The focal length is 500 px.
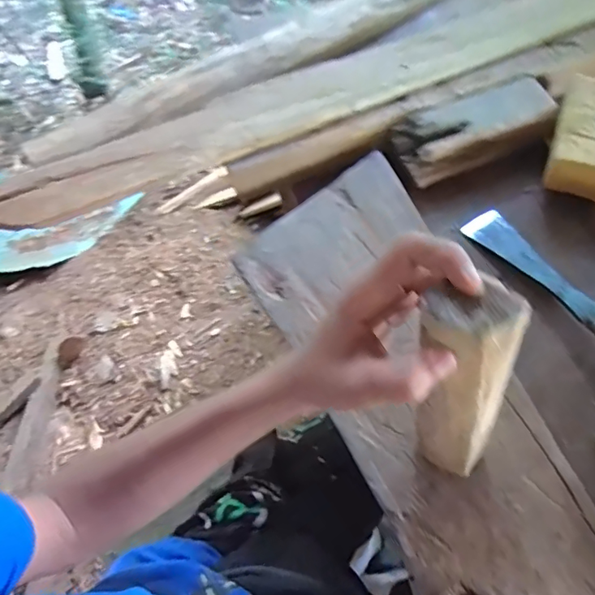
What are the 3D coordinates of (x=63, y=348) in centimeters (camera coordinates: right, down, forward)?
(-57.6, 13.1, 135.0)

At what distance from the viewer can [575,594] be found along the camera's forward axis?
0.27 m

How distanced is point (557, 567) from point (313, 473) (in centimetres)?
27.2

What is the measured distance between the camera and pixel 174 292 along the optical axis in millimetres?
1460

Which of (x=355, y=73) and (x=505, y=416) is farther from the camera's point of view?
(x=355, y=73)

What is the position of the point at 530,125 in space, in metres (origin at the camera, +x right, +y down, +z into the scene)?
(0.223, -0.165, 0.452)

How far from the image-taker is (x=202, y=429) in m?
0.30

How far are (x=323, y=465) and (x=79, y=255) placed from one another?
139.8 cm

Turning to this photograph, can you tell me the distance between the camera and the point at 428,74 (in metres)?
0.49

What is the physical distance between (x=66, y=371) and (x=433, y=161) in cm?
114.4

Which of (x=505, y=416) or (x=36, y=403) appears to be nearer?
(x=505, y=416)

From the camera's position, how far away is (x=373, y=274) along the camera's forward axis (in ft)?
0.75

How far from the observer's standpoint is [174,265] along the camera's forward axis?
60.69 inches

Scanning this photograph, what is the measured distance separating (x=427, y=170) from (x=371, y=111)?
79mm

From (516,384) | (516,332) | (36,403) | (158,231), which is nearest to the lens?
(516,332)

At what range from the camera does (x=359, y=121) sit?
0.47 m

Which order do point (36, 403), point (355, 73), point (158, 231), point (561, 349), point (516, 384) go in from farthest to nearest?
point (158, 231) → point (36, 403) → point (355, 73) → point (561, 349) → point (516, 384)

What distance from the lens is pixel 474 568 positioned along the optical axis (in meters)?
0.29

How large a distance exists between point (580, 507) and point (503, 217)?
264mm

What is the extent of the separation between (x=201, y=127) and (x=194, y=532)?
0.38m

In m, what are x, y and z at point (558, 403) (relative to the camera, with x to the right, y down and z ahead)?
(0.199, 0.081, 0.351)

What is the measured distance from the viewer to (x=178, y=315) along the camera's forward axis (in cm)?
140.1
